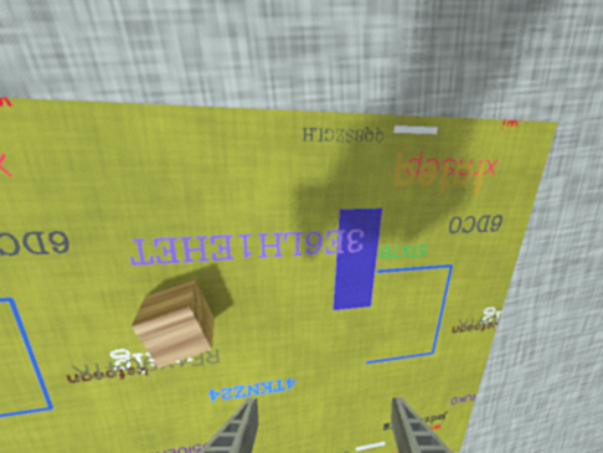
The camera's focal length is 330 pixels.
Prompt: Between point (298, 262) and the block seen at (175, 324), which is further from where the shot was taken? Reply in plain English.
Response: Point (298, 262), by depth.

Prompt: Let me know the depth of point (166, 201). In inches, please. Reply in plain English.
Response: Maybe 8.9 inches.

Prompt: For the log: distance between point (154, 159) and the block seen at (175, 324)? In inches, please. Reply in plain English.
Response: About 4.1 inches, straight-line.

